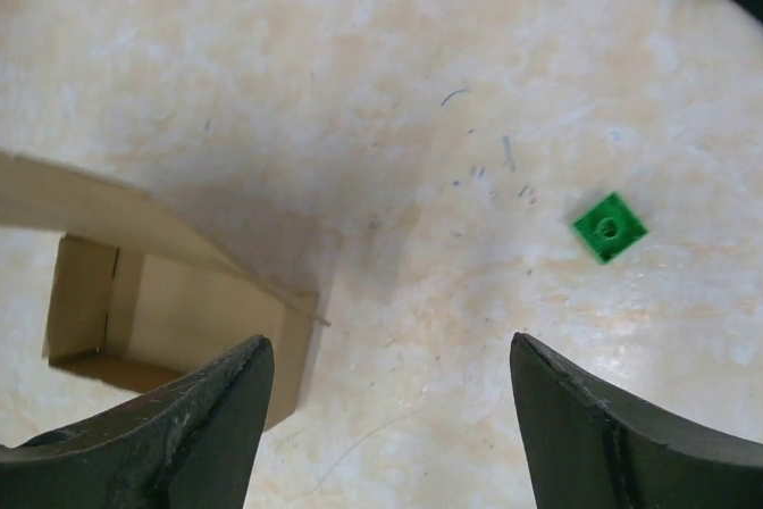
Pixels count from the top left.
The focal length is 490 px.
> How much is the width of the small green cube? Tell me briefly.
Around 3.1cm, I'd say.
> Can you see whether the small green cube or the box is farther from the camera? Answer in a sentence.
The box is further.
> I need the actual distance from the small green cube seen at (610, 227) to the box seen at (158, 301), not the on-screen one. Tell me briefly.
33.3cm or so.
